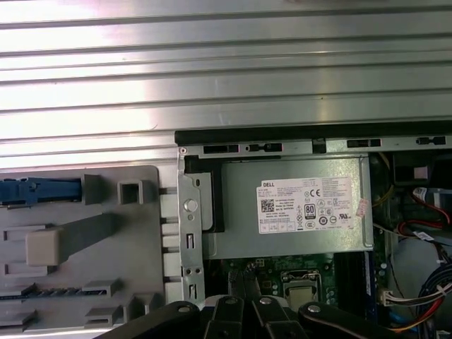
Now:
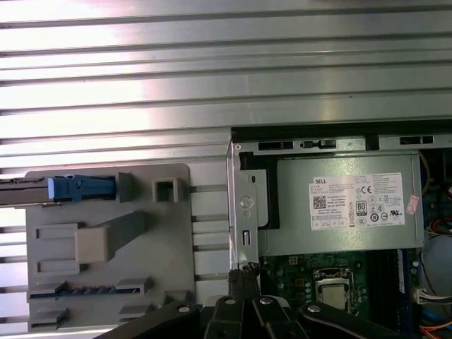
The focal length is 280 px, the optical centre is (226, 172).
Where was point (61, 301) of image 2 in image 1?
[28, 303]
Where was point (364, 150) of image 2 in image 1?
[312, 153]
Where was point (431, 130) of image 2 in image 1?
[378, 133]
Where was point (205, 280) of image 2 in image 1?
[174, 281]
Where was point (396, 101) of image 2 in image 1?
[367, 102]
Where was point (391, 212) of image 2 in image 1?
[340, 215]
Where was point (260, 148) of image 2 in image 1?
[205, 151]
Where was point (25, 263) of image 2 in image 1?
out of view
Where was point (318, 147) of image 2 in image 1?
[264, 151]
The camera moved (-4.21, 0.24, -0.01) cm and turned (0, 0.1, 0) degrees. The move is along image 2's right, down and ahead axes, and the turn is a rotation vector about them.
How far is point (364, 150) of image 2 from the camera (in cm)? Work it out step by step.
In image 1: (312, 153)
Lens distortion: small
With the camera's turn undone = (312, 153) rotated by (0, -0.1, 0) degrees = (311, 153)
Shift in x = 311 - 364 = -53 px
Pixels from centre = 311 - 226 = 85 px
Depth = (focal length * move right - pixels from centre * move ahead) / shift = (280 * (-4.21) - 85 * (-0.01)) / (-53) = (-1178.8 - (-0.85)) / (-53) = -1177.95 / (-53) = 22.2 cm
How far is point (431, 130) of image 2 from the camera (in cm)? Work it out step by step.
In image 1: (378, 133)
Lens distortion: small
With the camera's turn undone = (378, 133) rotated by (0, -0.1, 0) degrees = (377, 133)
Shift in x = 377 - 431 = -54 px
Pixels from centre = 377 - 226 = 151 px
Depth = (focal length * move right - pixels from centre * move ahead) / shift = (280 * (-4.21) - 151 * (-0.01)) / (-54) = (-1178.8 - (-1.51)) / (-54) = -1177.29 / (-54) = 21.8 cm
